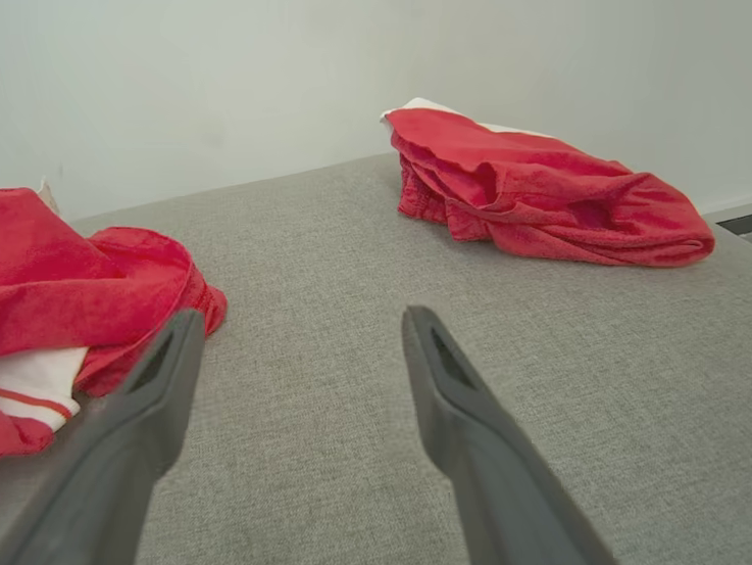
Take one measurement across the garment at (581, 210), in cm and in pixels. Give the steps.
True size ≈ 18.4 cm
Endpoints: (401, 158), (712, 248)
Apparent size = √((712 - 401)² + (248 - 158)²) = 324 px
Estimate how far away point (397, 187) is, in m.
0.392
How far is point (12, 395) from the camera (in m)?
0.207
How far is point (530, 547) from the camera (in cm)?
6.4
